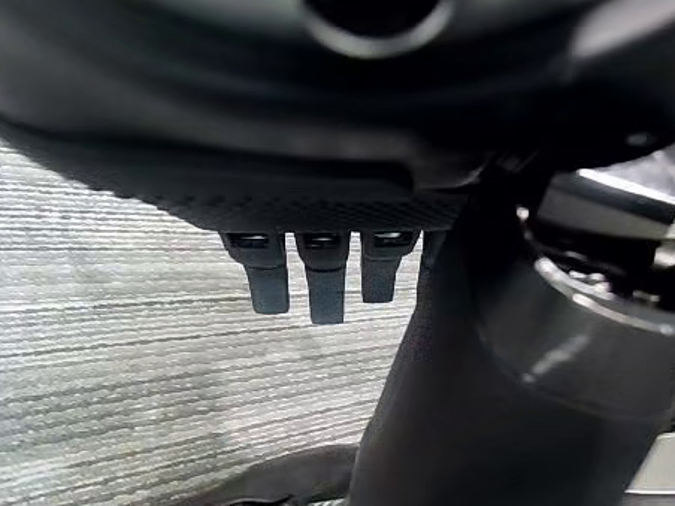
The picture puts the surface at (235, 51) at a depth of 0.05 m.
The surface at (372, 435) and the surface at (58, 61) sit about 0.06 m from each other.
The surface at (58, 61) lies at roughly 0.05 m from the camera.
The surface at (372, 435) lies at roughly 0.07 m from the camera.
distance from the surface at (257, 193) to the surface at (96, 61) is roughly 0.03 m
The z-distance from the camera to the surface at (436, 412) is 0.06 m.
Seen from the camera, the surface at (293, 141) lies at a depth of 0.06 m.
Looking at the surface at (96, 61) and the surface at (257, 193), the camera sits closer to the surface at (96, 61).
